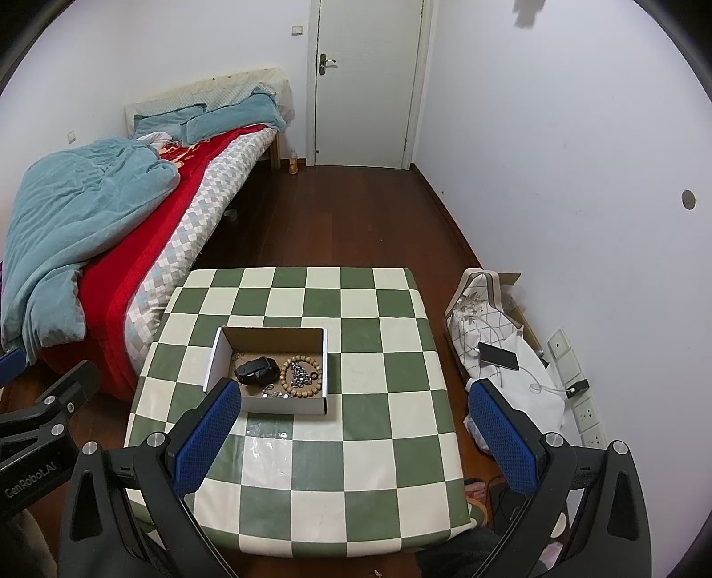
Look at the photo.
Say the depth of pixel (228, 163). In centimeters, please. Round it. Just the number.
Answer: 101
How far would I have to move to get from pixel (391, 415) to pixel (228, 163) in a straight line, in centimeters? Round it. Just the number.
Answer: 117
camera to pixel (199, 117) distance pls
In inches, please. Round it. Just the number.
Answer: 55
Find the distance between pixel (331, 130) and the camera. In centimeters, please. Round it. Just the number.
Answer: 189
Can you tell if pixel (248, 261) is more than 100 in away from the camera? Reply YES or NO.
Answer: NO
